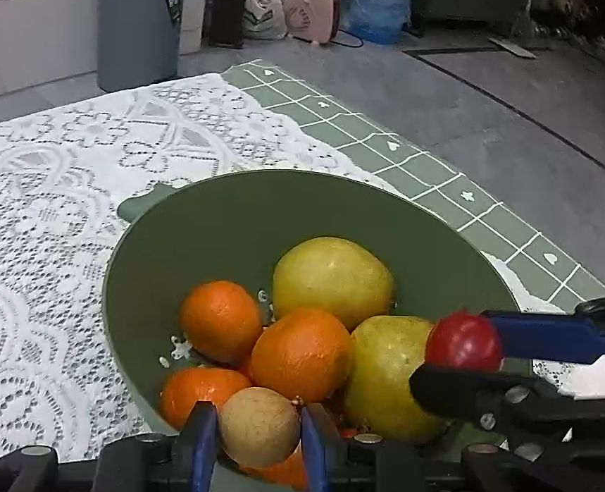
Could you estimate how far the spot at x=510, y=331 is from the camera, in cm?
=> 19.0 cm
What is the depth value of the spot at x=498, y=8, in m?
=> 2.944 m
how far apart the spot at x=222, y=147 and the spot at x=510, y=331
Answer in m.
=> 0.342 m
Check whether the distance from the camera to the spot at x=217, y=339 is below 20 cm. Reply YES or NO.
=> NO
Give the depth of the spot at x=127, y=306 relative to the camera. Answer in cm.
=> 22.4 cm
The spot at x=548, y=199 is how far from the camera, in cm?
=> 148.7 cm
